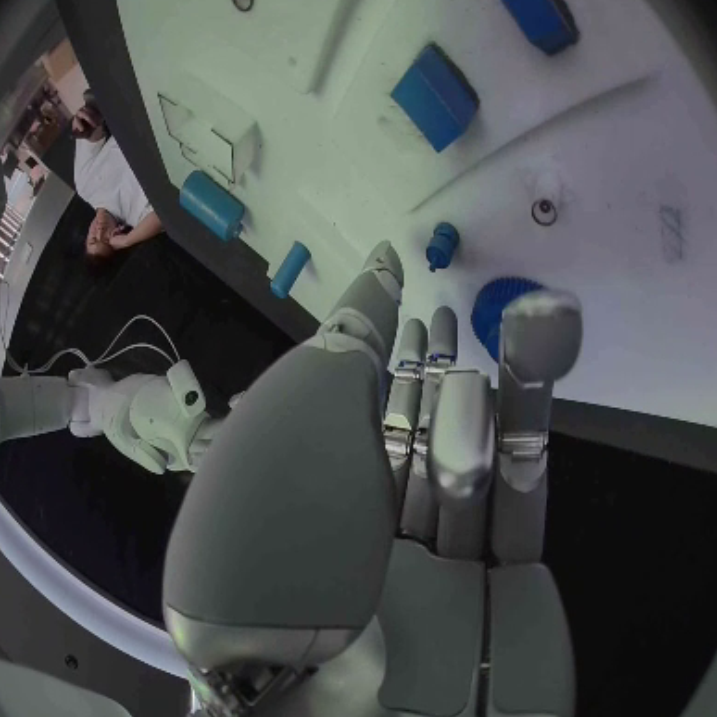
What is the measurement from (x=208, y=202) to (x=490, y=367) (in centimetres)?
27.3

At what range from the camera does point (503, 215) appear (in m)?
0.09

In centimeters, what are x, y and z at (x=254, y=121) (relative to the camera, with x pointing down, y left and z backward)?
(-11.6, 6.1, -12.1)

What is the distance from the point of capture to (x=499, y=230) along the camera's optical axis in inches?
3.95

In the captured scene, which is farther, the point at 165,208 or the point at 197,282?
the point at 197,282

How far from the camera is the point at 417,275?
162 mm

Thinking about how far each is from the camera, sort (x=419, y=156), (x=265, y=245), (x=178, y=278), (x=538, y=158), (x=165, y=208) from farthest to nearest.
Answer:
(x=178, y=278) → (x=165, y=208) → (x=265, y=245) → (x=419, y=156) → (x=538, y=158)

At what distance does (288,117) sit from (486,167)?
10.1 cm

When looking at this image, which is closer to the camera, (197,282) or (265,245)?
(265,245)

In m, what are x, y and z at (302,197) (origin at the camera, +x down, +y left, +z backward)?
(-0.091, 0.038, -0.163)

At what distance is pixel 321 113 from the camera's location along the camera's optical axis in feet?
0.33

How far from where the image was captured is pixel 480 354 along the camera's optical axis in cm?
19.1

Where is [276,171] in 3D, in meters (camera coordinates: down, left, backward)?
(-0.104, 0.055, -0.153)

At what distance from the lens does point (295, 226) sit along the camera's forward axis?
0.20 m

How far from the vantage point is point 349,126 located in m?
0.09

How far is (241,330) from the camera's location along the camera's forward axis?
1.06m

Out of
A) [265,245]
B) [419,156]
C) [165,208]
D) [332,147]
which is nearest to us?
[419,156]

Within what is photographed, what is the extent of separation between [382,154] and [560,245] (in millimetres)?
81

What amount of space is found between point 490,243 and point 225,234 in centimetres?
21.8

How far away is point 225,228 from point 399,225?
0.17 m

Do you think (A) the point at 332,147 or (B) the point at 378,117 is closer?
(B) the point at 378,117

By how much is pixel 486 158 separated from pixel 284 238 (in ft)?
0.61

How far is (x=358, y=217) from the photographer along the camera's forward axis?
0.15 meters
